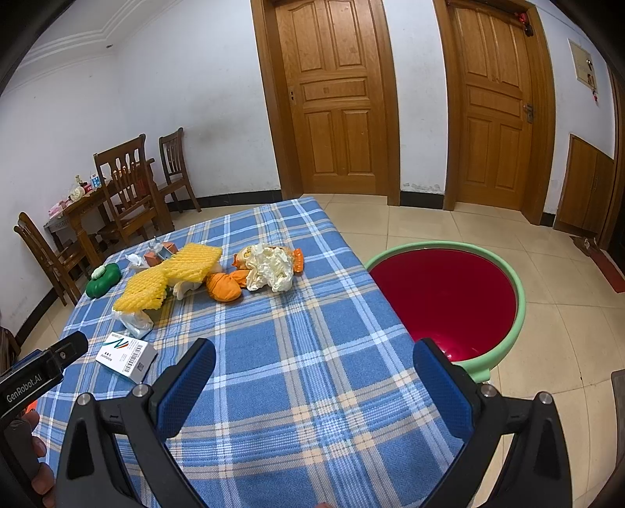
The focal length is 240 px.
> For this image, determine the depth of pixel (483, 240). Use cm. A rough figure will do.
~126 cm
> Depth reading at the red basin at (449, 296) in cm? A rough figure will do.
~40 cm
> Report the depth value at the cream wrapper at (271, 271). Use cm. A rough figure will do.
~25 cm
